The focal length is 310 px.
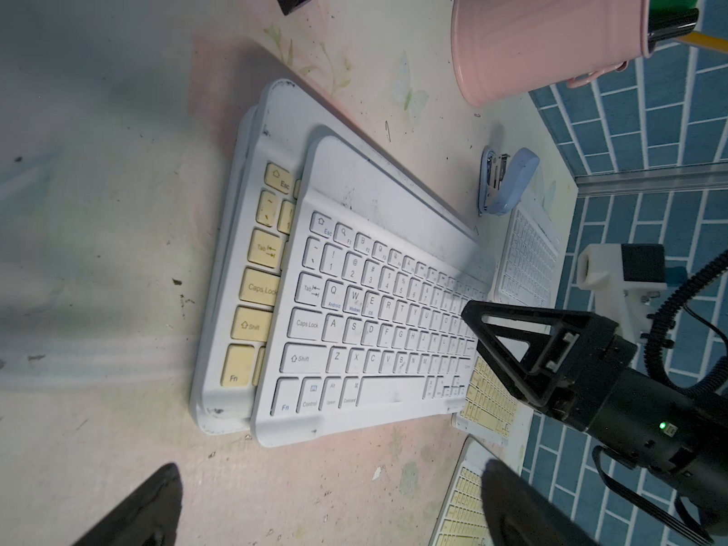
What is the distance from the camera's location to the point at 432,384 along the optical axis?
25.9 centimetres

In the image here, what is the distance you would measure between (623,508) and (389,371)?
2.292 feet

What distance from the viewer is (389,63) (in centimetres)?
21.2

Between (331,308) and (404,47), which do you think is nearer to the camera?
(331,308)

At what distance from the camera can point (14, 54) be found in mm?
87

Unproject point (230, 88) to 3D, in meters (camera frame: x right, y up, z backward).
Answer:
(-0.061, 0.077, -0.136)

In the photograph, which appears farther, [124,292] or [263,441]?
[263,441]

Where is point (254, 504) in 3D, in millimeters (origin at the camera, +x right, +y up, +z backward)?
(-66, -130, -169)

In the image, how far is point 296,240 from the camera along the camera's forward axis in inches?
5.63

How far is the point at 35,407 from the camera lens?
0.314 ft

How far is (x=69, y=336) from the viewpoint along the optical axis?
0.102 m

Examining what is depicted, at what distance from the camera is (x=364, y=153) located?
177 millimetres

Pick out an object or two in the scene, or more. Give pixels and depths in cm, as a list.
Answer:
- pink pencil cup (533, 47): 23.9 cm
- blue stapler (508, 181): 31.4 cm

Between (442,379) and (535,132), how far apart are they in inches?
13.54

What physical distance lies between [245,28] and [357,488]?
0.292 meters

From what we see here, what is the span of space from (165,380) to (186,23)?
5.53 inches

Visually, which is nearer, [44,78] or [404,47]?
[44,78]

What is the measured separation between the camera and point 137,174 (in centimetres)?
11.4
